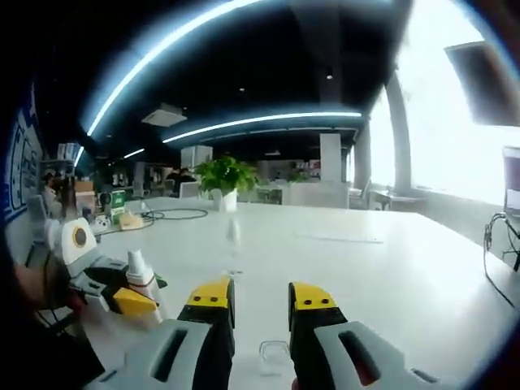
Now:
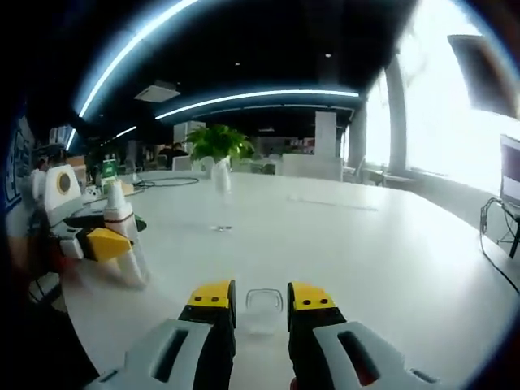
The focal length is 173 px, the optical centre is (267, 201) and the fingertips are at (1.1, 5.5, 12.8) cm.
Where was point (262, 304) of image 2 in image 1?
[273, 353]
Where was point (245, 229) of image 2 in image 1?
[256, 271]
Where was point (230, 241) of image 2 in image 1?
[242, 287]
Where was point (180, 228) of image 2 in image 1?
[193, 272]
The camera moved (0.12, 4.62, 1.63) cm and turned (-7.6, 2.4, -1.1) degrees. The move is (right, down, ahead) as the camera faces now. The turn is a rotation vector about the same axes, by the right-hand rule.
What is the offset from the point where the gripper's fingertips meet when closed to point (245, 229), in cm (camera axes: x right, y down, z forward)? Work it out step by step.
Match in image 1: (256, 271)
Lens distortion: too large to triangulate
Estimated depth ≈ 31.1 cm
Right of the camera = (x - centre x) × depth / focal length = (245 - 267) × 31.1 / 173 = -4.0 cm
Down from the camera = (y - centre y) × depth / focal length = (229 - 201) × 31.1 / 173 = 5.0 cm
From the fingertips = (right, down, depth) - fingertips = (-4.0, 5.0, 31.1) - (1.1, 5.5, 12.8) = (-5.1, -0.5, 18.3) cm
Would closing now pinch that exact spot? no
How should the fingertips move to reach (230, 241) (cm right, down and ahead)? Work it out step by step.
Match in image 1: (242, 287)
Lens distortion: too large to triangulate
Estimated depth ≈ 26.3 cm
Right of the camera ≈ -5.8 cm
Down from the camera ≈ 6.3 cm
From the fingertips = (right, down, depth) - fingertips = (-5.8, 6.3, 26.3) - (1.1, 5.5, 12.8) = (-6.9, 0.8, 13.5) cm
Would closing now pinch that exact spot? no
